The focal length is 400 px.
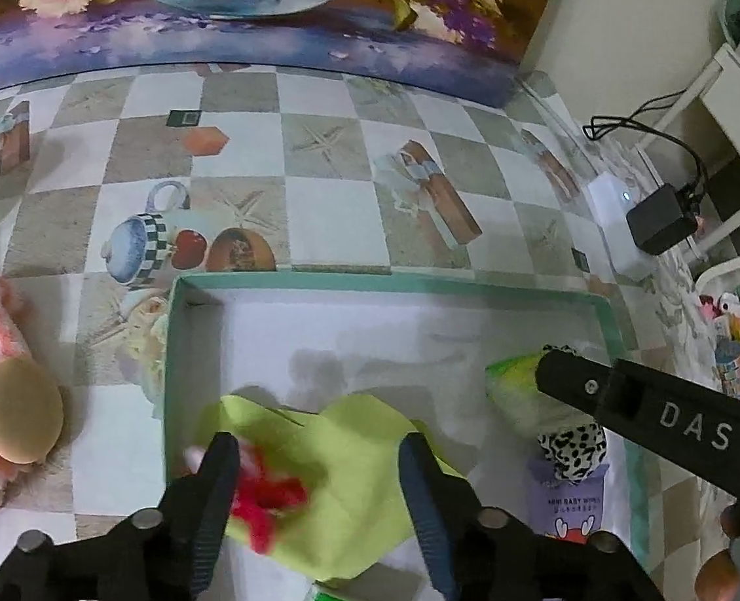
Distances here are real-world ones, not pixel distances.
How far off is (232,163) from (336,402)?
171mm

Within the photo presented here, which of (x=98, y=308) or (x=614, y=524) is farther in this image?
(x=614, y=524)

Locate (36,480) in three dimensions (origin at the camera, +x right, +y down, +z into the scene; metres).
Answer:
(-0.165, 0.088, 0.134)

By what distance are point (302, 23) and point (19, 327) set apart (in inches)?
12.64

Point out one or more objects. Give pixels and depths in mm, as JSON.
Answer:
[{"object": "lime-green cloth", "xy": [351, 467], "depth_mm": 175}, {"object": "teal-rimmed white box", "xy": [384, 281], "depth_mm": 215}]

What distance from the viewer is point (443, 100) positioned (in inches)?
14.50

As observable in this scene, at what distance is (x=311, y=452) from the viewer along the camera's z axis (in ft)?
0.593

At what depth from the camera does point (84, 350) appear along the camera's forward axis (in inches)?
6.76

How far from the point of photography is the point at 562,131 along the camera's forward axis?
0.432 meters

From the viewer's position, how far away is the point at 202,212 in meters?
0.227

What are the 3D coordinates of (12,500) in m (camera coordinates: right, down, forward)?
(-0.179, 0.099, 0.123)

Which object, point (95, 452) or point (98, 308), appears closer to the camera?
point (95, 452)

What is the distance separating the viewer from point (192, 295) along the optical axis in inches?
7.49

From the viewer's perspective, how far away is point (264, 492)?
5.95 inches

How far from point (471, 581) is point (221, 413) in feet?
0.493

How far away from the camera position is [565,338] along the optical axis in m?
0.276

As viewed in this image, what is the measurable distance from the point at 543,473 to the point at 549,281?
0.152m

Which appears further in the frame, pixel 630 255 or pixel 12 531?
pixel 630 255
